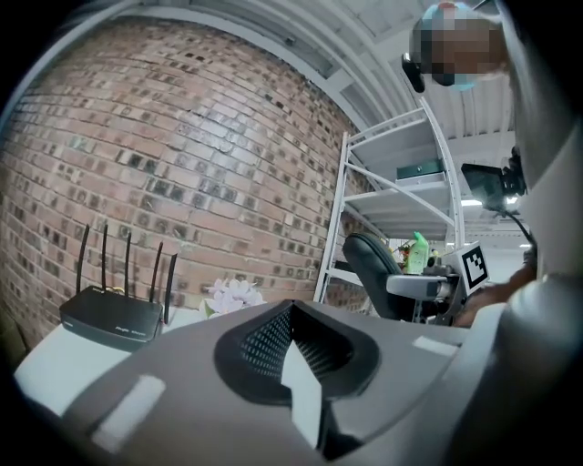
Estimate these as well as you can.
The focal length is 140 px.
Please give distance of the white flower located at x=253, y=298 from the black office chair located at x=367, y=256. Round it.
24 cm

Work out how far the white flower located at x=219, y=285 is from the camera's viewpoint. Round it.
30 cm

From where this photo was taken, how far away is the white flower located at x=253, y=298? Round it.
28 cm

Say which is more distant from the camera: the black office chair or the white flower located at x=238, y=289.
the white flower

